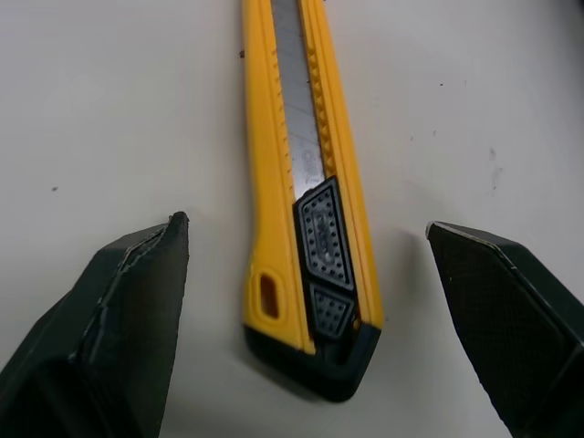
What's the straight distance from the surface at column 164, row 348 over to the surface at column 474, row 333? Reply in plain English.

Going straight from the surface at column 164, row 348 to the surface at column 474, row 333 covers 67 mm.

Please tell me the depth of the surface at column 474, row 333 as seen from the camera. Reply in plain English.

The distance between the camera and the surface at column 474, row 333 comes out to 77 mm.

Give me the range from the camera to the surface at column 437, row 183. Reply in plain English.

Looking through the camera, the surface at column 437, row 183 is about 116 mm away.

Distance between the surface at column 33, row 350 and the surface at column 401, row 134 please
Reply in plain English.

As the crow flies, the surface at column 33, row 350 to the surface at column 401, row 134 is 113 mm.

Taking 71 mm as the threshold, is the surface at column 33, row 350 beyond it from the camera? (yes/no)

No.

